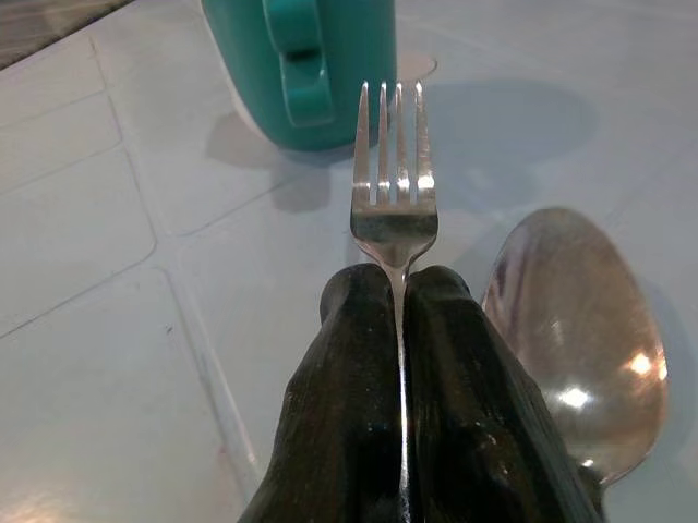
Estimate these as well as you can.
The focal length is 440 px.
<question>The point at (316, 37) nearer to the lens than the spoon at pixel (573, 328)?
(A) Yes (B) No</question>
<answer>(B) No</answer>
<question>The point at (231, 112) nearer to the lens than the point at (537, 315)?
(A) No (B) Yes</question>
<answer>(A) No</answer>
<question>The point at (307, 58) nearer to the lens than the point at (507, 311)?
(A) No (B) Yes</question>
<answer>(A) No</answer>
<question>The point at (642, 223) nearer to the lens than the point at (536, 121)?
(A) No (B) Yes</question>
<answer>(B) Yes</answer>
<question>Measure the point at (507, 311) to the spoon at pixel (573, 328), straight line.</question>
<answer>0.6 in</answer>
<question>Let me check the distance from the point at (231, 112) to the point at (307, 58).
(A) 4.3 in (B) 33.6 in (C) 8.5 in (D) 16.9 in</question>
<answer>(A) 4.3 in</answer>
